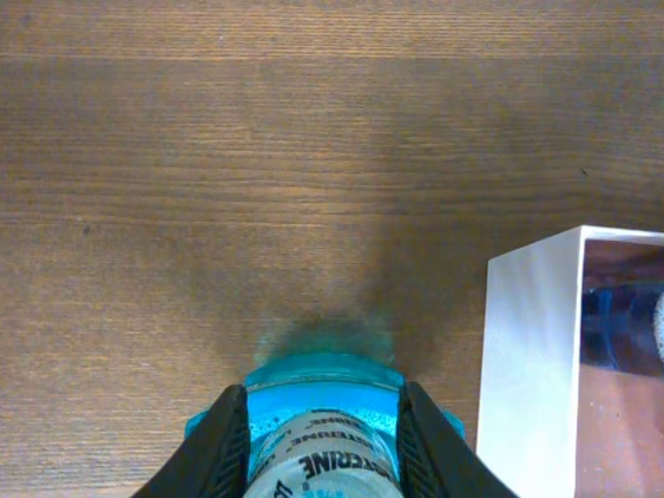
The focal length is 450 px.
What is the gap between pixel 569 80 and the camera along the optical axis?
274 millimetres

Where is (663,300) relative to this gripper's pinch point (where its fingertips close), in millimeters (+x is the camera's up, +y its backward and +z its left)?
(16, -61, -117)

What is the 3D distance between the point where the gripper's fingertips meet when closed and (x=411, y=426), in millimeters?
22

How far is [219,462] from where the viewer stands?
6.9 cm

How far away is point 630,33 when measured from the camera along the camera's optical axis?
0.920ft

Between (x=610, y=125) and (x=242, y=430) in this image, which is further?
(x=610, y=125)

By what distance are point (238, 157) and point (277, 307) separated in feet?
0.299

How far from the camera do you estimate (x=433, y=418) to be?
76mm

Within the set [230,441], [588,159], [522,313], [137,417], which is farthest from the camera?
[588,159]

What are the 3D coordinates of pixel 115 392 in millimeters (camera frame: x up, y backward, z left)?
(-78, -240, 117)

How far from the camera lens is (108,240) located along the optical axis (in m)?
0.255

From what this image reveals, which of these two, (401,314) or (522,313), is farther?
(401,314)

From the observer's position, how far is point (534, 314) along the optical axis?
187mm

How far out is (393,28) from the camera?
0.279 metres

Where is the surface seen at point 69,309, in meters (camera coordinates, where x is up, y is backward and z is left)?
(-0.034, -0.248, 0.146)

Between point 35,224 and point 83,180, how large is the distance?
3.7cm

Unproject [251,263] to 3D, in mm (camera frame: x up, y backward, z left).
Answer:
(-8, -253, 46)

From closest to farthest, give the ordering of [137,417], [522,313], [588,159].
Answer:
[522,313] < [137,417] < [588,159]

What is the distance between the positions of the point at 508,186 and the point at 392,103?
3.32 inches

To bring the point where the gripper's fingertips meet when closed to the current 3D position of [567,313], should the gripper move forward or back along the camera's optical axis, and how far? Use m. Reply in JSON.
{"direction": "forward", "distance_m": 0.066}

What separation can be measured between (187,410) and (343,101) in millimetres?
197

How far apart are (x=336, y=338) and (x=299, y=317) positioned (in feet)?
0.077

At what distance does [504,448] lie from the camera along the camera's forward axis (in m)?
0.202

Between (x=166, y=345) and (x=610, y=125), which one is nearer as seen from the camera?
(x=166, y=345)

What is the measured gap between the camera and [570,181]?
263 millimetres

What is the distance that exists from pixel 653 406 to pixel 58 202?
0.352m

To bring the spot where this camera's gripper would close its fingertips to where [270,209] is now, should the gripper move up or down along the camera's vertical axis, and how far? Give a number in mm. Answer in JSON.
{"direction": "up", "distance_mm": 57}
